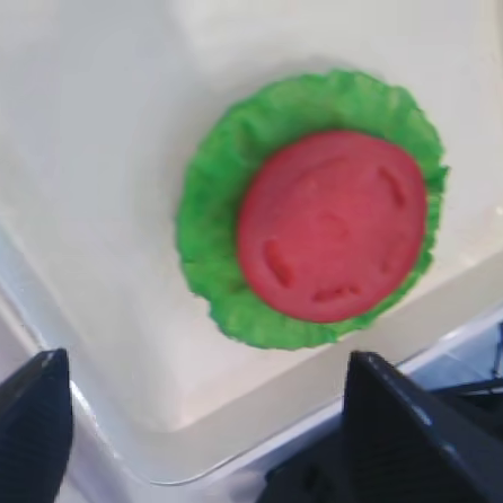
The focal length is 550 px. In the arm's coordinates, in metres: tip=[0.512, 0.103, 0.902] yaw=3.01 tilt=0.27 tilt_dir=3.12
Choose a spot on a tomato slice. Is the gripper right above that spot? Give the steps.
Tomato slice: at (331, 227)
Spot straight below the gripper: (127, 219)
Error right in the picture: about 0.071 m
Error up in the picture: about 0.002 m
Picture right, in the arm's axes = (cos(yaw), sin(yaw)) = (cos(3.01), sin(3.01)) = (-0.991, 0.131)
Picture up, in the arm's axes = (-sin(yaw), cos(yaw)) = (-0.131, -0.991)
Move = error right * picture right + error up * picture up = 0.071 * (-0.991, 0.131) + 0.002 * (-0.131, -0.991) = (-0.071, 0.007) m
Target = tip + move = (0.512, 0.103) + (-0.071, 0.007) = (0.441, 0.110) m
Distance to move = sqrt((-0.071)^2 + 0.007^2) = 0.071 m
Lined up (within 0.02 m)? 0.071 >= 0.02, so no
